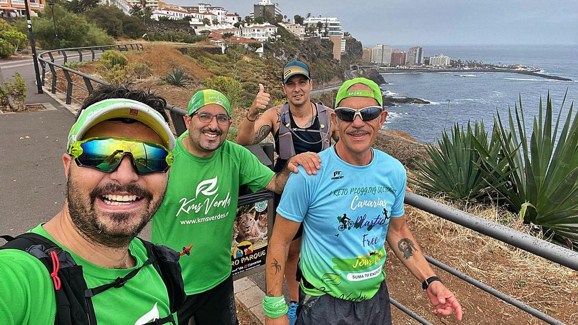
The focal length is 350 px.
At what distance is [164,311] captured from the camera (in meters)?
1.24

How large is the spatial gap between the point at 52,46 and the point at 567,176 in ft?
141

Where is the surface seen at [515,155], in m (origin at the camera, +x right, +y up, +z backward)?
(3.47, 0.11, -5.40)

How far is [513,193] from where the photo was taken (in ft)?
17.3

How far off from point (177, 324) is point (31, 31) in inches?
569

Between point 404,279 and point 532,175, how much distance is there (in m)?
2.57

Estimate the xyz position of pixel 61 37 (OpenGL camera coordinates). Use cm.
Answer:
(-2390, 1318, -3700)

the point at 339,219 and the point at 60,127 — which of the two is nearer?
the point at 339,219

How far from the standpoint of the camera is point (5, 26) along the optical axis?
1201 inches

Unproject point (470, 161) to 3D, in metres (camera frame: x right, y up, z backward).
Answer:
(2.87, 0.02, -5.55)

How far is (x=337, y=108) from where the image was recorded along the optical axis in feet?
5.92

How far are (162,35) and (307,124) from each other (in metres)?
60.9

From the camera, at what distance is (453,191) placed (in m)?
5.67

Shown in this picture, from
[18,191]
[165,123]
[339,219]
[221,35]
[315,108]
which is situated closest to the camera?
[165,123]

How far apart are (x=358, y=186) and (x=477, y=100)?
75.5 meters

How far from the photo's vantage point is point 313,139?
9.20 feet

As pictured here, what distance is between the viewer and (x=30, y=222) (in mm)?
3752

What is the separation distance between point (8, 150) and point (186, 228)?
587cm

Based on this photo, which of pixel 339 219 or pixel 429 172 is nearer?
pixel 339 219

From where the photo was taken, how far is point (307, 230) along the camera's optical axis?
180cm

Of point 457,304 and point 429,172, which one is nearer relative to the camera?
point 457,304

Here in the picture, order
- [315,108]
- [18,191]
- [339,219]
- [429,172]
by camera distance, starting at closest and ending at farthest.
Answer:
[339,219], [315,108], [18,191], [429,172]

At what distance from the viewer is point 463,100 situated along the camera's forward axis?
68625 mm
